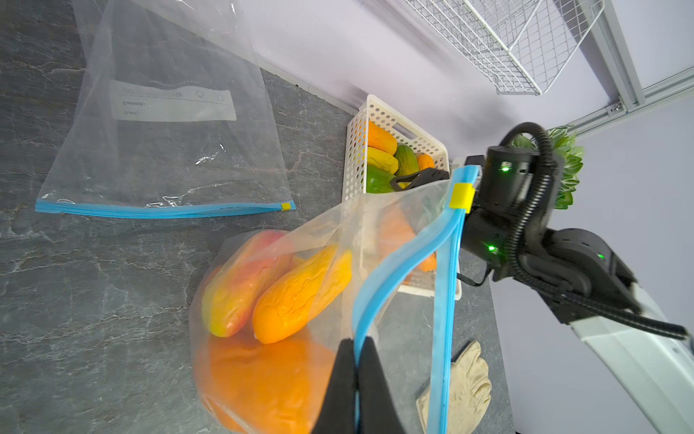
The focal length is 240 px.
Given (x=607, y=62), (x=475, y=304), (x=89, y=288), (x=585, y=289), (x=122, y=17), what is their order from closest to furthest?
(x=585, y=289) → (x=89, y=288) → (x=122, y=17) → (x=607, y=62) → (x=475, y=304)

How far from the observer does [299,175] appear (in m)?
0.431

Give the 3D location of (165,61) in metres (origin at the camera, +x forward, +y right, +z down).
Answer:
(0.344, -0.262, -0.202)

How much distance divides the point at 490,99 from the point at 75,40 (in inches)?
28.45

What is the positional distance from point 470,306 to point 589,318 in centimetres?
45.4

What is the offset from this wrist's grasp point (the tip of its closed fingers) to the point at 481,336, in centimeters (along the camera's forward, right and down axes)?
(53.2, 33.7, 24.4)

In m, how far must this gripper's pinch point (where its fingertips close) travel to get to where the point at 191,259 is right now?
0.289

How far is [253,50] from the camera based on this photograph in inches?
17.26

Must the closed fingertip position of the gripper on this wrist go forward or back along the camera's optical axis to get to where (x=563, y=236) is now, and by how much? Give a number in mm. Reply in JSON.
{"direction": "forward", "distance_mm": 116}

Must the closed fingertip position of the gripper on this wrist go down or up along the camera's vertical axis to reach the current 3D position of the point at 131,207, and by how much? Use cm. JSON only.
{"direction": "up", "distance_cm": 5.7}

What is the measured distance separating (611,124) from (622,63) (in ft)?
0.652

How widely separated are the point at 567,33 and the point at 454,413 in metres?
0.694

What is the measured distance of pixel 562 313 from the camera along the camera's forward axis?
0.223 meters

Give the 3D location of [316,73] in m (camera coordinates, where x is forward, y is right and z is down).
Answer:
(0.497, -0.069, -0.268)

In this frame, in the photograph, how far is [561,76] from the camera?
524 millimetres

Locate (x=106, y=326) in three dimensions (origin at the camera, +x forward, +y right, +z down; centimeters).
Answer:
(24.8, -24.9, 10.7)

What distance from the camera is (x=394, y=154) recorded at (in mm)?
542

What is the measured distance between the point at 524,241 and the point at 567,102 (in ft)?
1.957

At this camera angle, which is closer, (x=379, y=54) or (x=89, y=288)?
(x=89, y=288)

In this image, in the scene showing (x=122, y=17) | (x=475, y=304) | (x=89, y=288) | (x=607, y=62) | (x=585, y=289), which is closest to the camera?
(x=585, y=289)

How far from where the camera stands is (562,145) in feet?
1.471

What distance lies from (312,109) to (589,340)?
0.497 metres

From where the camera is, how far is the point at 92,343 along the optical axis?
239 millimetres

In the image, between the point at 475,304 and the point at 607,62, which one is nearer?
the point at 607,62

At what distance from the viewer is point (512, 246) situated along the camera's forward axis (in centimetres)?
22.3

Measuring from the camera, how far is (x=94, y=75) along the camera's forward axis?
11.53 inches

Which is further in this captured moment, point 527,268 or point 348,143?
point 348,143
